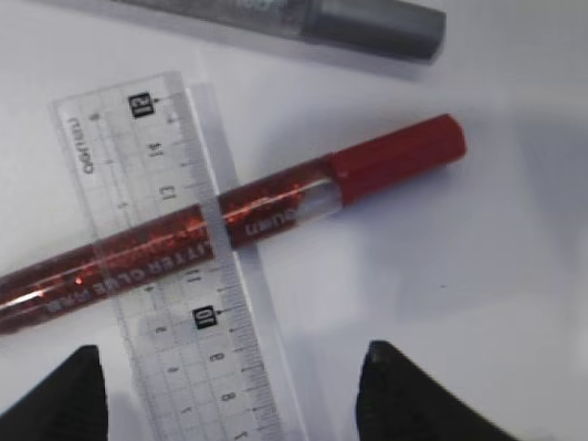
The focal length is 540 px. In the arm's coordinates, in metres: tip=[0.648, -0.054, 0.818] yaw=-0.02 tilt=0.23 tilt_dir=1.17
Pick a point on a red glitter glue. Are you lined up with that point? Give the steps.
Red glitter glue: pixel (266, 206)
Where the gripper would land: (227, 341)
Gap right in the image ≈ 0.009 m
Gap up in the image ≈ 0.032 m
Image right, in the arm's axes = (cos(yaw), sin(yaw)) = (cos(-0.02), sin(-0.02)) = (1.000, -0.020)
Image up, in the arm's axes = (-sin(yaw), cos(yaw)) = (0.020, 1.000)
Move = gap right × image right + gap up × image up = 0.009 × (1.000, -0.020) + 0.032 × (0.020, 1.000) = (0.010, 0.032) m
Goal = tip + move = (0.648, -0.054) + (0.010, 0.032) = (0.658, -0.022) m
Length of the move = √(0.010² + 0.032²) = 0.034 m
Lined up (within 0.02 m)? 0.034 ≥ 0.02, so no
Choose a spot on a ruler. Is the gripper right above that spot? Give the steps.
Ruler: pixel (201, 319)
Where the gripper would land: (227, 341)
Gap right in the image ≈ -0.006 m
Gap up in the image ≈ 0.005 m
Image right, in the arm's axes = (cos(yaw), sin(yaw)) = (cos(-0.02), sin(-0.02)) = (1.000, -0.020)
Image up, in the arm's axes = (-sin(yaw), cos(yaw)) = (0.020, 1.000)
Move = gap right × image right + gap up × image up = -0.006 × (1.000, -0.020) + 0.005 × (0.020, 1.000) = (-0.006, 0.005) m
Goal = tip + move = (0.648, -0.054) + (-0.006, 0.005) = (0.642, -0.049) m
Length of the move = √((-0.006)² + 0.005²) = 0.008 m
Lined up (within 0.02 m)? 0.008 < 0.02, so yes
